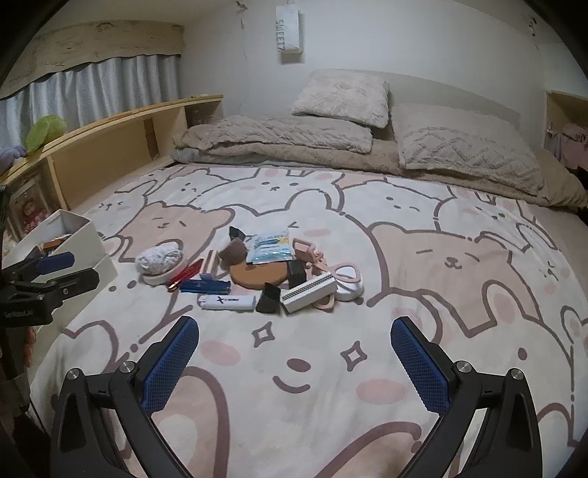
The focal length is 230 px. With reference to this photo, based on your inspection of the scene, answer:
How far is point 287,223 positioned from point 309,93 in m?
0.681

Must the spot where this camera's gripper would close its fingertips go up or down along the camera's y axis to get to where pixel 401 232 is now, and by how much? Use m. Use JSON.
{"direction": "up", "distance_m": 0.076}

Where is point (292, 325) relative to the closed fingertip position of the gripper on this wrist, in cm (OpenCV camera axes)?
(-0.5, 4.5, 11.9)

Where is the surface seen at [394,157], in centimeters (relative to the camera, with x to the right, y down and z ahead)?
(32.9, -32.0, 66.4)

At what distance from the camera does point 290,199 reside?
521mm

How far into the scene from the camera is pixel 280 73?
919 millimetres

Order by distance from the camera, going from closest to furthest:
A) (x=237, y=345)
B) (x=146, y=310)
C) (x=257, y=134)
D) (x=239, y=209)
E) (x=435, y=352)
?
1. (x=435, y=352)
2. (x=237, y=345)
3. (x=146, y=310)
4. (x=239, y=209)
5. (x=257, y=134)

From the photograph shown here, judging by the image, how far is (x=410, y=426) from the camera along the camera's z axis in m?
0.137

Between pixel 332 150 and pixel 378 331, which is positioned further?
pixel 332 150

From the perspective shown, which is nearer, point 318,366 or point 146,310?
point 318,366

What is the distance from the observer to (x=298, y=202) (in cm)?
50.6

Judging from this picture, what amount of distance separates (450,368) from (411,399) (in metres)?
0.144

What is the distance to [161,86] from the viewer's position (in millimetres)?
894

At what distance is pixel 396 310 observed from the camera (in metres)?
0.253

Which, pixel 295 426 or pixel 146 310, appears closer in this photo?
pixel 295 426

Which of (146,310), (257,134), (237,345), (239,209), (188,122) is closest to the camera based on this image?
(237,345)

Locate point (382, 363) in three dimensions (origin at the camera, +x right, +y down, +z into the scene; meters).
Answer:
(0.086, 0.111, 0.199)

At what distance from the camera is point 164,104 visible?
2.338 feet

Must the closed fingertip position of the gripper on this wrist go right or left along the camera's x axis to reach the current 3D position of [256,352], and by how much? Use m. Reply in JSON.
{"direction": "left", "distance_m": 0.043}

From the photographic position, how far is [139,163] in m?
0.914

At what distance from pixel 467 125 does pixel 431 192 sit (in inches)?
17.20

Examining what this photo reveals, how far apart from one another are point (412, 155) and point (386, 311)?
609mm

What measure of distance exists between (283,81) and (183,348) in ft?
4.190

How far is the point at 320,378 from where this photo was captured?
0.193 metres

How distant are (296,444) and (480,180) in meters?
0.865

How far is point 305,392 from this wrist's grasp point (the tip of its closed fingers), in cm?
10.6

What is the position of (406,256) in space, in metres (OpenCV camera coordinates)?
(0.177, 0.006, 0.336)
